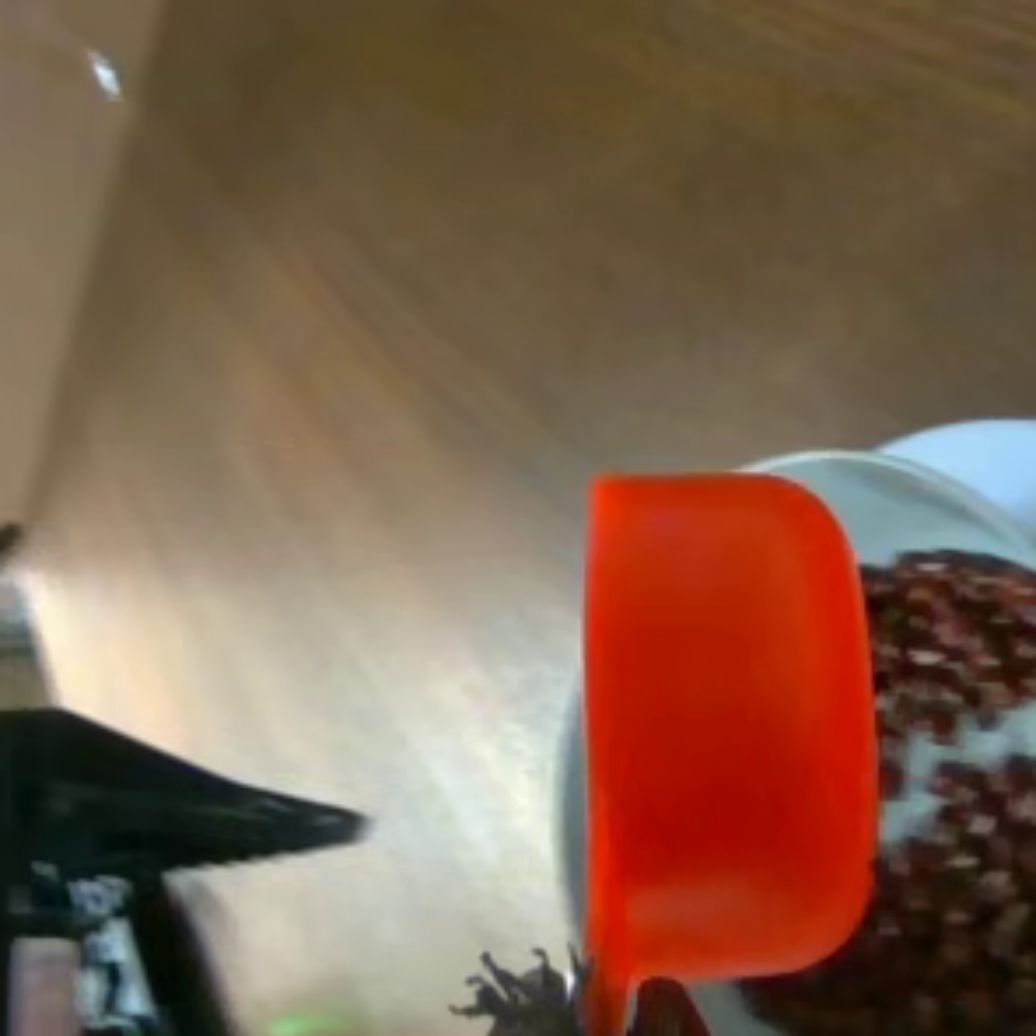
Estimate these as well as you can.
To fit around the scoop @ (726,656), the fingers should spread 2.6 centimeters.
